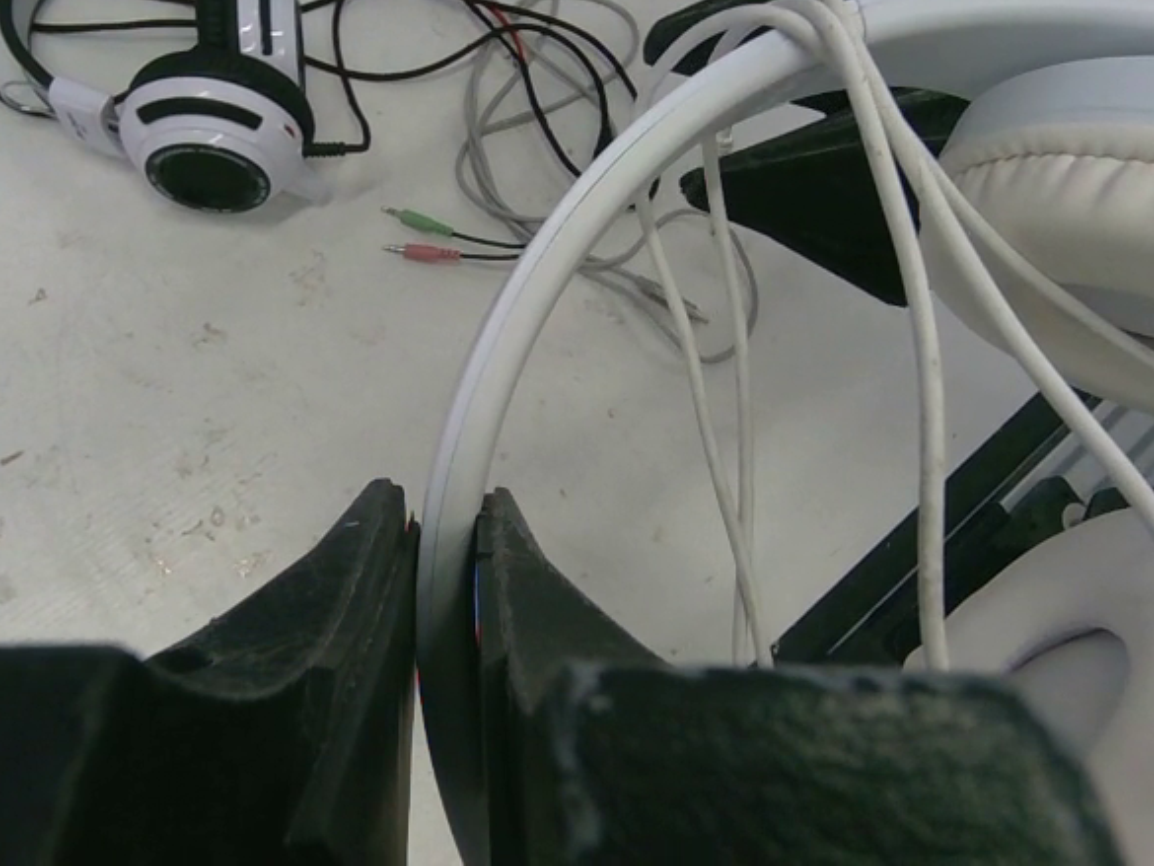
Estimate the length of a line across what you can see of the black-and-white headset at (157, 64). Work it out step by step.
Real size ≈ 14.9 cm
Edge pixels: (29, 80), (301, 47)
Size in pixels = √((301 - 29)² + (80 - 47)²) = 274 px
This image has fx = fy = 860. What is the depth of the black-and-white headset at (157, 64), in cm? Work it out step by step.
Distance = focal length × real size / size in pixels = 860 × 14.9 / 274 = 46.8 cm
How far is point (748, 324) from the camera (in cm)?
58.8
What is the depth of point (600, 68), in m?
0.610
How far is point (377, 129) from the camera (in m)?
0.557
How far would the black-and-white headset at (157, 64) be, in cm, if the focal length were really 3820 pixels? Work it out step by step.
Distance = focal length × real size / size in pixels = 3820 × 14.9 / 274 = 207.7 cm
